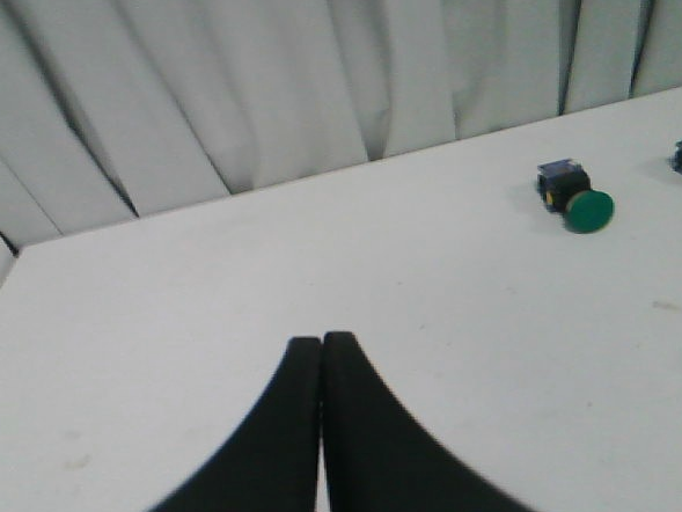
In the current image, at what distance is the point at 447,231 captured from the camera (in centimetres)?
53.3

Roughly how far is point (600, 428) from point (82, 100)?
525 millimetres

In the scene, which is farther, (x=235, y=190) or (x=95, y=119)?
(x=235, y=190)

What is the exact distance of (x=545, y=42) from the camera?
585mm

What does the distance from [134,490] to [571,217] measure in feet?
1.29

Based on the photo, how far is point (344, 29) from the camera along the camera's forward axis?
1.839ft

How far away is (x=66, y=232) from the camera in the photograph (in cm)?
66.6

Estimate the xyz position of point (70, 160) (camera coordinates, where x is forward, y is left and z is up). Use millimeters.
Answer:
(601, 288, 102)

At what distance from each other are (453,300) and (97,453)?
0.29 metres

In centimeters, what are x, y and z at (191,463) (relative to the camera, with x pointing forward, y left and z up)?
(39.3, 10.2, -14.1)

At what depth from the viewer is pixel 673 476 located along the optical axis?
321 millimetres

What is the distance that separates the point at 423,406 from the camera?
1.280 feet

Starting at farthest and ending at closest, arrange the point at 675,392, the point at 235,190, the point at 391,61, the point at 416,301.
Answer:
the point at 235,190
the point at 391,61
the point at 416,301
the point at 675,392

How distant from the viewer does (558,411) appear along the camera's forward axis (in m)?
0.37

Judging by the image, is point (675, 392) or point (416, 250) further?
point (416, 250)

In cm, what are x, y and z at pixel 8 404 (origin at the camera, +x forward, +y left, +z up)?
(47.6, 27.5, -12.3)

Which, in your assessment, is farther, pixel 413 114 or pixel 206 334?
pixel 413 114

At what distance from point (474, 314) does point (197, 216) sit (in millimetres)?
342

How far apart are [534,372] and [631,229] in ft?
0.59

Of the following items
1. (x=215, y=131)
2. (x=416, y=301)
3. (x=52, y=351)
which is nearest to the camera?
(x=416, y=301)

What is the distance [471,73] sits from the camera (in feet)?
1.99

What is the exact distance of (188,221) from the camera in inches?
25.03
